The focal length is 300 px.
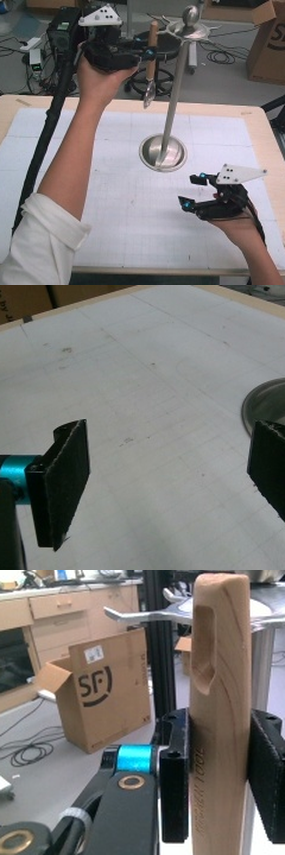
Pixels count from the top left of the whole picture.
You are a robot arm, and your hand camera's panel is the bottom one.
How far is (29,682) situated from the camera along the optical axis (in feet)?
9.068

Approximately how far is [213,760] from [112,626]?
10.642ft

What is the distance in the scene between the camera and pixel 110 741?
2.001 m

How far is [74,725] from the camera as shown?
1.908m

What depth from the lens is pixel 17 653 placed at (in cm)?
263.1

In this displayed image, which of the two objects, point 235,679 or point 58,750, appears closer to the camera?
point 235,679

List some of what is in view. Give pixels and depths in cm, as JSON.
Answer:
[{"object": "wooden handle", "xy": [219, 727], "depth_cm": 9.0}]

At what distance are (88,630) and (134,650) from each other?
4.137 feet

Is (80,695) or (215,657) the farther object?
(80,695)

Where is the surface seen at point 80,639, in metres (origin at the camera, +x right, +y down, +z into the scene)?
(-0.561, -0.680, 2.960)

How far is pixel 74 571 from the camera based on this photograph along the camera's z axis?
10.132 feet

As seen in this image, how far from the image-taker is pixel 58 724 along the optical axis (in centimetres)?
231.4

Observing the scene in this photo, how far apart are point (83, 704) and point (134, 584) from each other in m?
2.043

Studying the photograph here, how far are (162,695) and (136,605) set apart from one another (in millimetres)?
2266

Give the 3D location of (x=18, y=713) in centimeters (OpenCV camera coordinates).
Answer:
(-95.6, 0.8, 256.4)

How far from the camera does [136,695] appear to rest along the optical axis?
6.641ft

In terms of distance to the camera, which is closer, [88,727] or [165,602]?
[165,602]

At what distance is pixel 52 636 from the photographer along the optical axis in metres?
2.751
